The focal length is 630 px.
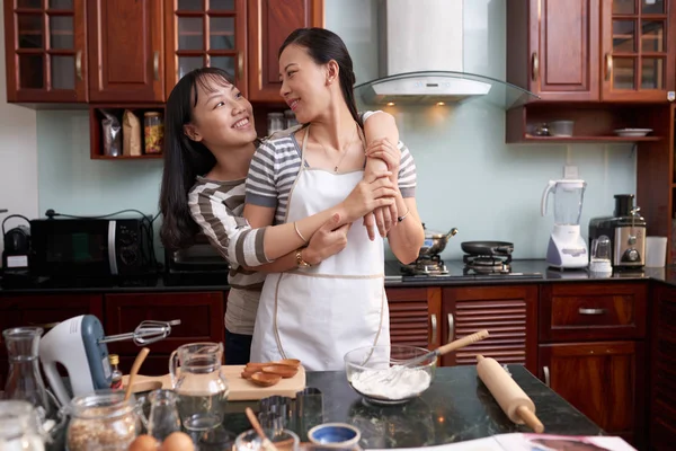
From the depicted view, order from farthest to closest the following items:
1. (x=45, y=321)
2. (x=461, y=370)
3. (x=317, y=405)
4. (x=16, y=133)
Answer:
(x=16, y=133) → (x=45, y=321) → (x=461, y=370) → (x=317, y=405)

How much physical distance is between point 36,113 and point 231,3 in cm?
120

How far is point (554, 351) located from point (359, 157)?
1.67 metres

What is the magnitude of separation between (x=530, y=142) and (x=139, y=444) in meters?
2.78

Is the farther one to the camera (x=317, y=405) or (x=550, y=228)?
(x=550, y=228)

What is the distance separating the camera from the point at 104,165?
330cm

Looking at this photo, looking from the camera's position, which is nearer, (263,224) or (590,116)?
(263,224)

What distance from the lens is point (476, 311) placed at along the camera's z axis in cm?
284

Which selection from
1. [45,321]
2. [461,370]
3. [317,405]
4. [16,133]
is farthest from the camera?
[16,133]

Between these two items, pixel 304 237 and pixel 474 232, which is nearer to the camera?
pixel 304 237

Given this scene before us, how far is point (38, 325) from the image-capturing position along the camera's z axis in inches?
105

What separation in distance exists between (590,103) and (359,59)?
120cm

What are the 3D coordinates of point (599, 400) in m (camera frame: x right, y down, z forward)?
(1.21, 0.81, 2.90)

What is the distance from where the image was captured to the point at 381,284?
171 centimetres

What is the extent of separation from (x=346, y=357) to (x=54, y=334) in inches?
22.6

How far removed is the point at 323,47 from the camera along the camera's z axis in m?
1.65

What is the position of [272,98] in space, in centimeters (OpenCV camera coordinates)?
(-31, -59, 294)

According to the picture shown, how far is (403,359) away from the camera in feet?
4.56

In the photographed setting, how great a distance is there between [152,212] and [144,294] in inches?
29.1

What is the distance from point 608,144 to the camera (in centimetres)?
349

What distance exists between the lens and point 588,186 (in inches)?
137

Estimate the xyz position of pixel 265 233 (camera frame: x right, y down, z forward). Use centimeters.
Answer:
(-18, 2, 157)

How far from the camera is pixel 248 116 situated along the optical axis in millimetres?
1829
